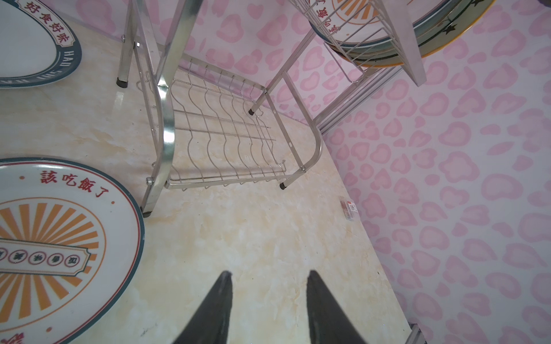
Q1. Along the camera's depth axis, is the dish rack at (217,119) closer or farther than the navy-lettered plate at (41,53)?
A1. Farther.

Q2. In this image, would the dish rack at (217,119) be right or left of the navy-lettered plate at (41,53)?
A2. Right.

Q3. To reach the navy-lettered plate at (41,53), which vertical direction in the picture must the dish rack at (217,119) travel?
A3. Up.

